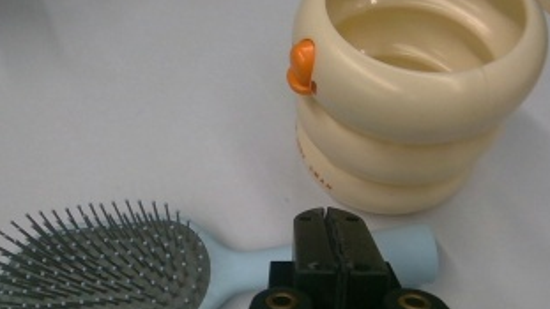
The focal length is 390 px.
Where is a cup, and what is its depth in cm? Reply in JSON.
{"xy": [416, 105], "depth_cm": 13.9}
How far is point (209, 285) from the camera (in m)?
0.19
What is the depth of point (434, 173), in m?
0.17
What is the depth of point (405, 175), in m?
0.17
